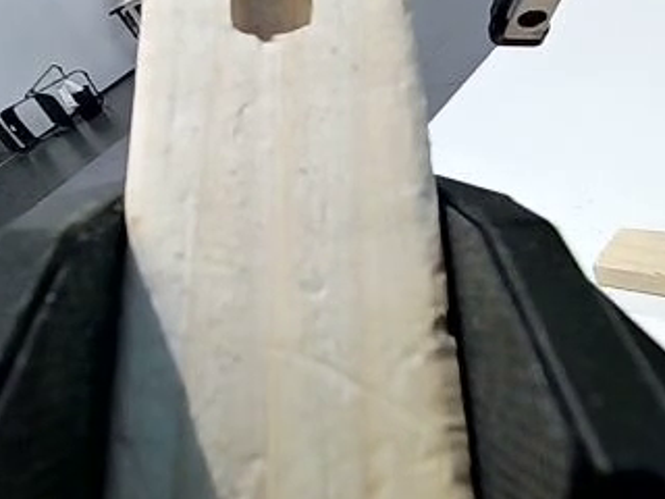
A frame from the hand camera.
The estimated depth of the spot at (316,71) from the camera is 85 millimeters.
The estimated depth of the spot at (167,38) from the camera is 87 millimeters.
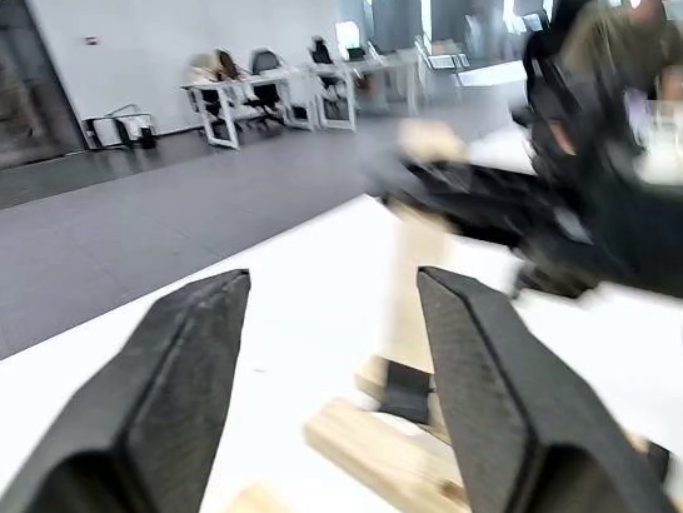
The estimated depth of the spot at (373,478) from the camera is 262 millimeters.
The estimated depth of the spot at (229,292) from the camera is 91 millimeters.
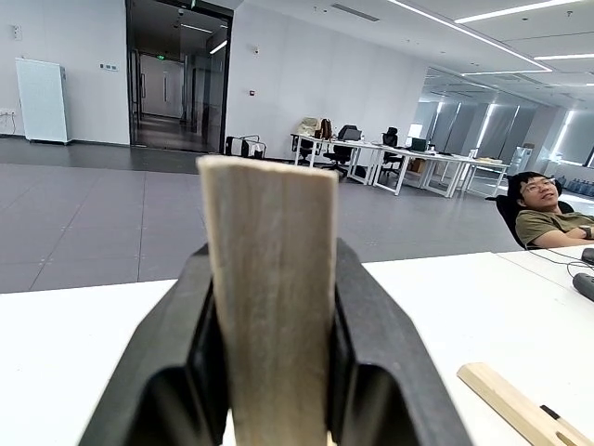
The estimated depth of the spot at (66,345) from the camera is 299 millimeters.
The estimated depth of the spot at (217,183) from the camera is 55 millimeters.
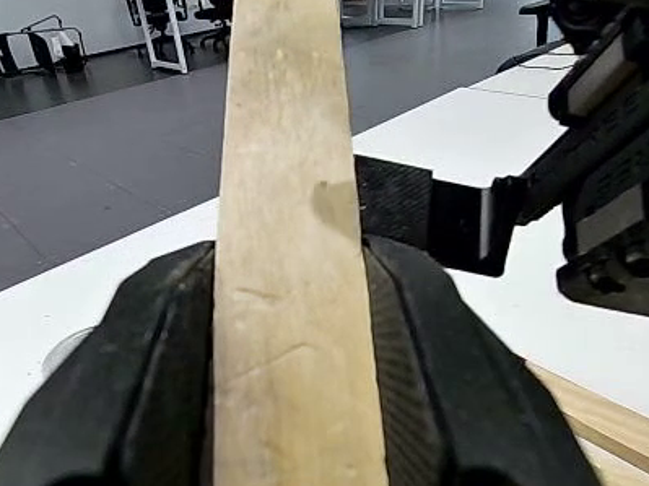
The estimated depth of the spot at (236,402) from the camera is 80 millimeters.
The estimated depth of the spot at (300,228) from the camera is 98 millimeters.
